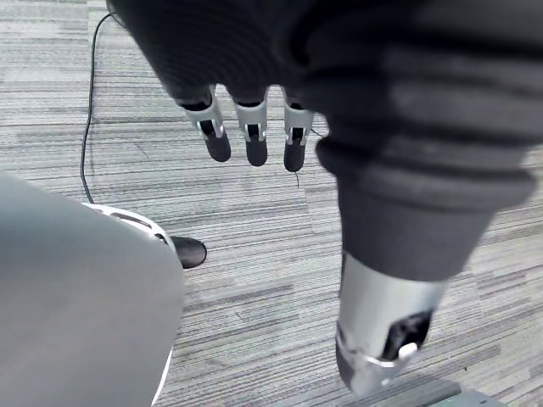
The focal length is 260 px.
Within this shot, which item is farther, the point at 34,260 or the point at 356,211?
the point at 34,260

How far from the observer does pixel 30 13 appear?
0.577 metres

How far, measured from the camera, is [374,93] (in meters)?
0.061

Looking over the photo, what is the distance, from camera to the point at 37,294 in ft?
0.338

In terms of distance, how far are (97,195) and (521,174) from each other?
0.653 metres

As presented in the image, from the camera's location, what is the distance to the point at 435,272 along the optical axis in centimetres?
8.0

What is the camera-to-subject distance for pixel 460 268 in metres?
0.082

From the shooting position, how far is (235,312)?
57.0 cm

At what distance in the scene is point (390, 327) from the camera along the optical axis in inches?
3.54

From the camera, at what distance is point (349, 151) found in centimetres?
6.7

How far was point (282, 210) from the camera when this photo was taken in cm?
64.8

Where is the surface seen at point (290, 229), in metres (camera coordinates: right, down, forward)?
(0.032, 0.043, 0.643)

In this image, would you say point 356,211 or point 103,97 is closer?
point 356,211

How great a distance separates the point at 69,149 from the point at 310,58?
0.671 metres

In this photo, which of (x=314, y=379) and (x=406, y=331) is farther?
(x=314, y=379)

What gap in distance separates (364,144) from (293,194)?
598 mm

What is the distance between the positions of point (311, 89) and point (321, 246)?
0.614 m

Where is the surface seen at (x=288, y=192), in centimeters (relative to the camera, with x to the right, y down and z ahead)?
(2.9, -5.0, 66.2)

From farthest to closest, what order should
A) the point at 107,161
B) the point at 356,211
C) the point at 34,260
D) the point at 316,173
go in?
the point at 316,173
the point at 107,161
the point at 34,260
the point at 356,211

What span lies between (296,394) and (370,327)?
1.987 feet

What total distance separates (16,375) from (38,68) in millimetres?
745

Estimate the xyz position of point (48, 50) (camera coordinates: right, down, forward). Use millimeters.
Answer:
(-522, -370, 574)

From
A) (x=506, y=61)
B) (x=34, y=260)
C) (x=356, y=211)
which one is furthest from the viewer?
(x=34, y=260)
